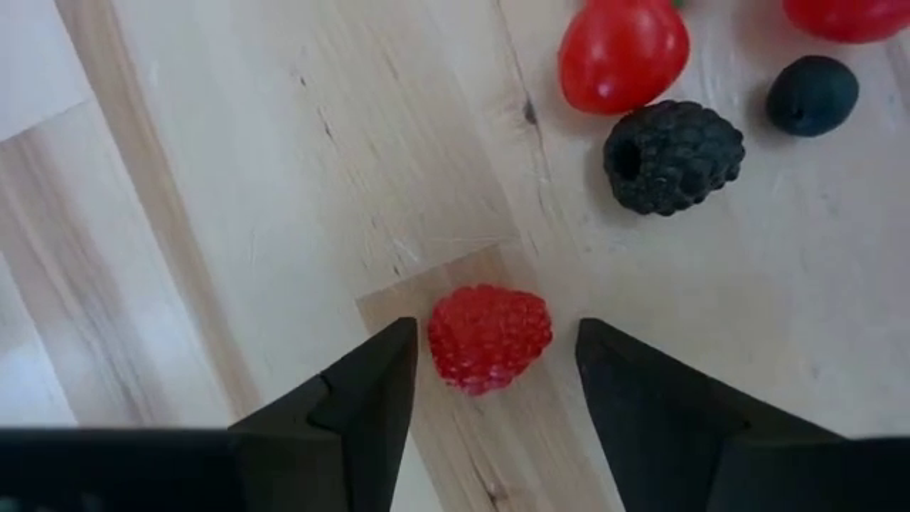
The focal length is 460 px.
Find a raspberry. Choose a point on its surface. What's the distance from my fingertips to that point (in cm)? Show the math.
Where the fingertips would meet: pixel (501, 335), depth ~ 10.9 cm
Raspberry: pixel (489, 337), depth ~ 8.9 cm
Ahead = object depth - fingertip depth = 8.9 - 10.9 = -2.0 cm
Right of the fingertips ~ -0.4 cm
Down from the fingertips ~ -0.3 cm
Distance = sqrt(ahead**2 + right**2 + down**2) = sqrt((-2.0)**2 + (-0.4)**2 + (-0.3)**2) = 2.1 cm
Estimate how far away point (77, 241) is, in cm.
11.3
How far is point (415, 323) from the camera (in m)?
0.102
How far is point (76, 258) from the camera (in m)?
0.113
